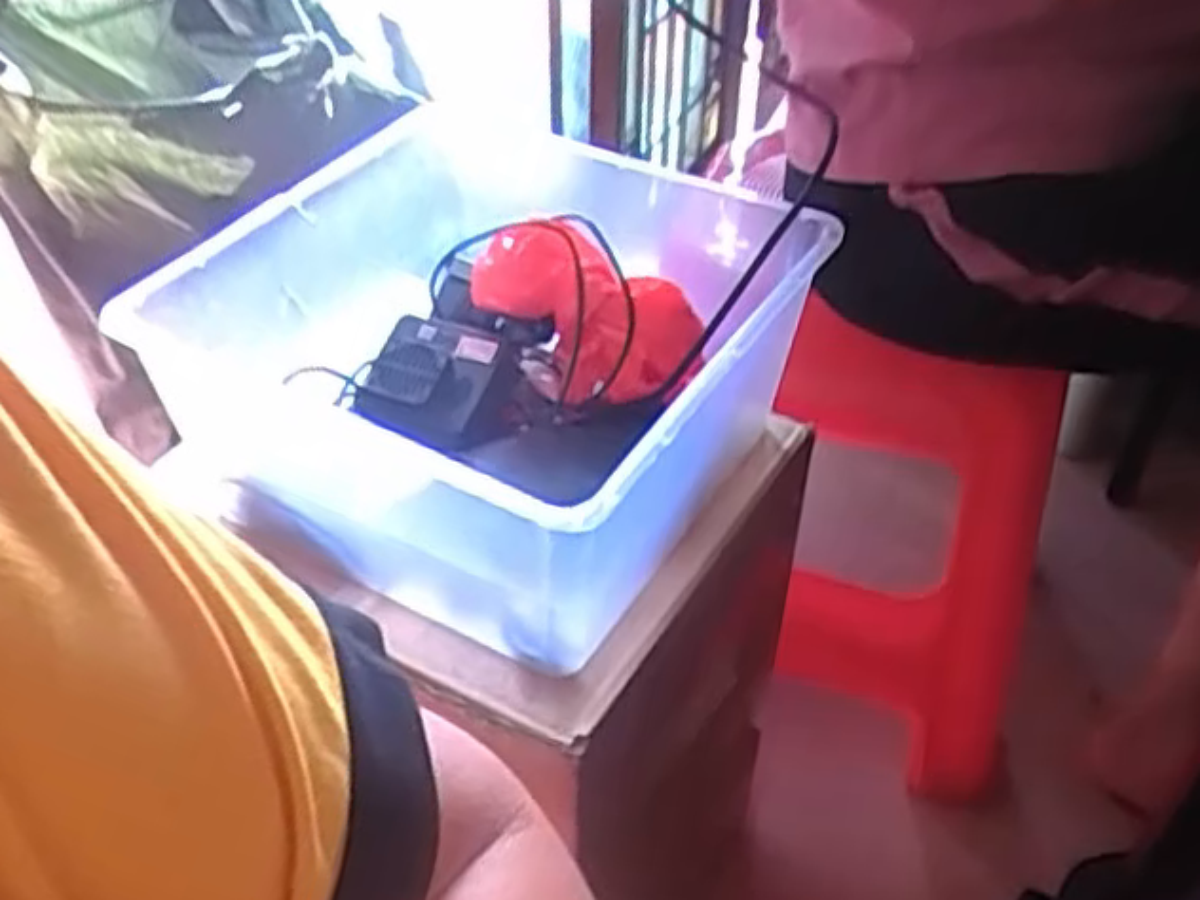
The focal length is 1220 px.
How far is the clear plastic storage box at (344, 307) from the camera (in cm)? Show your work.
Edges: (118, 296), (594, 654)
Physical span ~ 34.7 cm
Span in the image = sqrt((594 - 118)**2 + (654 - 296)**2) = 596 px
Depth = focal length * physical span / span in the image = 1220 * 34.7 / 596 = 71.0 cm
